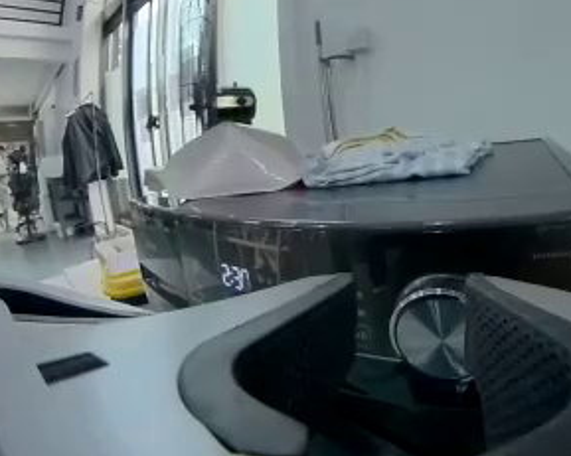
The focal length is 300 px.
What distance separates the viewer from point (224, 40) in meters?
1.678

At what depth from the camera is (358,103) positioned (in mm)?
916

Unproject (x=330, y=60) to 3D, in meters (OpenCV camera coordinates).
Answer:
(0.121, -0.561, 0.924)

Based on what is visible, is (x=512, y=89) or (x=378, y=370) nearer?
(x=378, y=370)

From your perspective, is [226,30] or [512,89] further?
[226,30]

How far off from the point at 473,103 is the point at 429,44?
9.10 inches

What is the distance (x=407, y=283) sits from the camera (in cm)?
17.5

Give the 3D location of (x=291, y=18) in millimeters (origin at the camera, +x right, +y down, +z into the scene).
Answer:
(-36, -764, 988)

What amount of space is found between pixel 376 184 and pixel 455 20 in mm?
713

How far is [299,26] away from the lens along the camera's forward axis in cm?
97.6

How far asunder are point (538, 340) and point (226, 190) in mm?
359

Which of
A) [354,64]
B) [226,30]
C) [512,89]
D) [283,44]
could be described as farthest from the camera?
[226,30]

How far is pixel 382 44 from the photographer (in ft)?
2.603

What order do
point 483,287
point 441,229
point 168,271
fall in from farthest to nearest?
point 168,271 → point 441,229 → point 483,287

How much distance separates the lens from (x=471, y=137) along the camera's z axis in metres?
0.712

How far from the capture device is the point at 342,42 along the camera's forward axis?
0.881 meters

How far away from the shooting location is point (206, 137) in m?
0.383

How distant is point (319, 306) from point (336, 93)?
39.01 inches

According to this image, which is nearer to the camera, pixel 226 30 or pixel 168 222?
pixel 168 222

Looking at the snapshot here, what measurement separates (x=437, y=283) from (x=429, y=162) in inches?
6.73

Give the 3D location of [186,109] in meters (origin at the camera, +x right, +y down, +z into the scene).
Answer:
(-0.712, -0.752, 2.068)

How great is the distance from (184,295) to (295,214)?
7.56 inches

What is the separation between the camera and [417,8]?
0.675 meters
